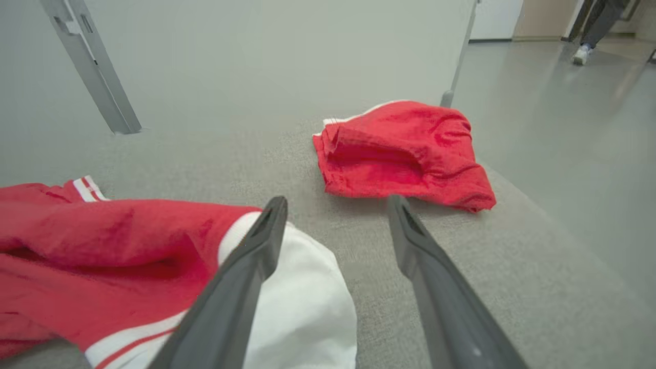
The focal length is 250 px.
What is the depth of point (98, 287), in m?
0.140
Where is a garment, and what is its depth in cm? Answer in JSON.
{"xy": [392, 150], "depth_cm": 21.4}
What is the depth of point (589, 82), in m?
1.936
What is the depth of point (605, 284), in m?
0.185
